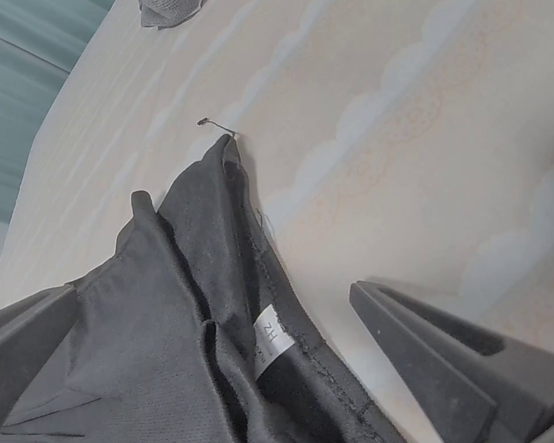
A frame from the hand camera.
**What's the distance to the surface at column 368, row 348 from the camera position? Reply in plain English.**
I'd say 106 millimeters.

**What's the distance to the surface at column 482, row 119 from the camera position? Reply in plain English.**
I'd say 94 millimeters.

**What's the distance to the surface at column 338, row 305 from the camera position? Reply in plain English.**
I'd say 116 millimeters.

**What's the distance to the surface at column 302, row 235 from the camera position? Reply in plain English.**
I'd say 132 millimeters.

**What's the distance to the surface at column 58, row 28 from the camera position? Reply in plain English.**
I'd say 1043 millimeters.

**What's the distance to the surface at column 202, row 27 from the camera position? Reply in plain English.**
I'd say 238 millimeters.

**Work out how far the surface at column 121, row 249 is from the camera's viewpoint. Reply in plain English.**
It's about 199 millimeters away.

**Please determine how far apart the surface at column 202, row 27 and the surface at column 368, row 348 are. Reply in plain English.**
They're about 282 millimeters apart.

